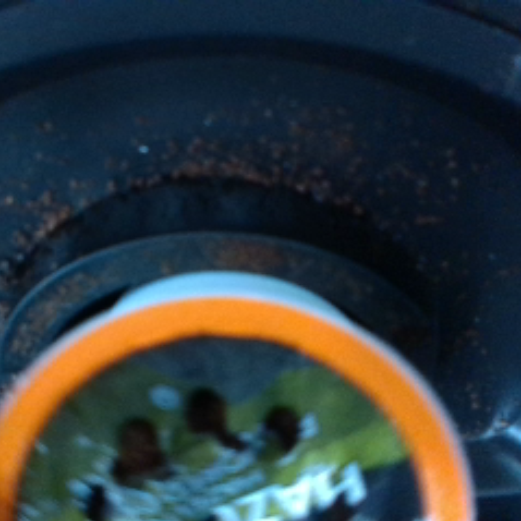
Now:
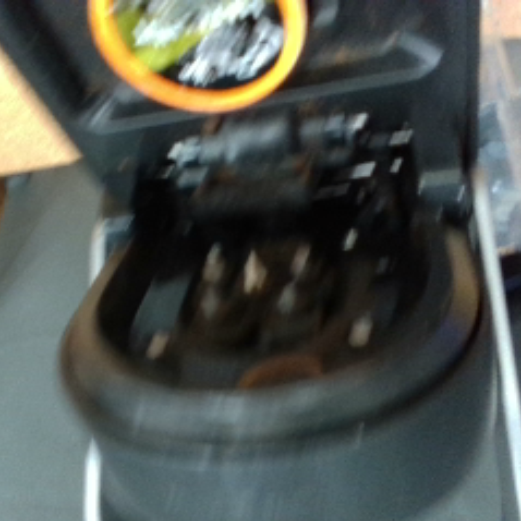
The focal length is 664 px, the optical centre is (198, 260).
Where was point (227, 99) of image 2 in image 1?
out of view
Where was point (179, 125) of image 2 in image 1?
out of view
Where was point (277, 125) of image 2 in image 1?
out of view
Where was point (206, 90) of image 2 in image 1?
out of view
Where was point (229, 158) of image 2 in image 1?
out of view
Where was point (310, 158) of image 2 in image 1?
out of view
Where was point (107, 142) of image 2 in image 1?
out of view
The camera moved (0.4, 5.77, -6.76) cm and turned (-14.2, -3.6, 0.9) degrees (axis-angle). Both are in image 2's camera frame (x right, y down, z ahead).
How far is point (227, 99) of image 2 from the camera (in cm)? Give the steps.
Match in image 1: out of view, so can't triangulate
Depth ~ 17.1 cm
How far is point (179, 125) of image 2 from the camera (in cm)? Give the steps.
Match in image 1: out of view, so can't triangulate
Depth ~ 19.5 cm
